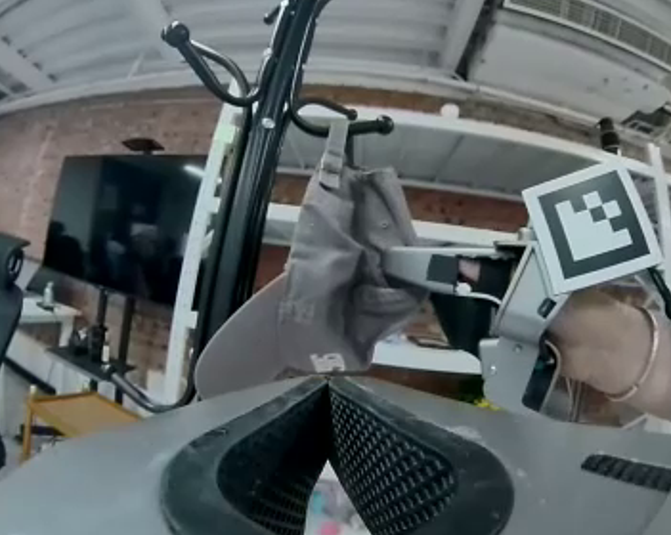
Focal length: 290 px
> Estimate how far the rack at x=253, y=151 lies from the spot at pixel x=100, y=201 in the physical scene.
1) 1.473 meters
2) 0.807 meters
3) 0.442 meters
1
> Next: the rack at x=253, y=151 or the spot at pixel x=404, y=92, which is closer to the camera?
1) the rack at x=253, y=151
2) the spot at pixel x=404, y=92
1
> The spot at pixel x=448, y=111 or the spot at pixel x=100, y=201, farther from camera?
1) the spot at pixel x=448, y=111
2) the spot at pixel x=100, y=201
2
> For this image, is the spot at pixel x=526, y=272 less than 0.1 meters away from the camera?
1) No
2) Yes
1
